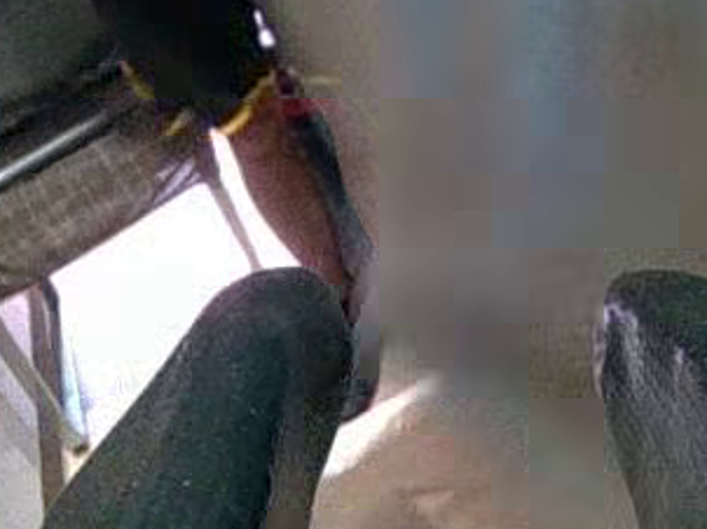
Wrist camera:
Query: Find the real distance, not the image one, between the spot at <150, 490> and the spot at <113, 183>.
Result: 1.135 m
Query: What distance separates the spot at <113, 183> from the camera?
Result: 1.159 m
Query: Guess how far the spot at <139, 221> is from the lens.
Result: 1.186 m
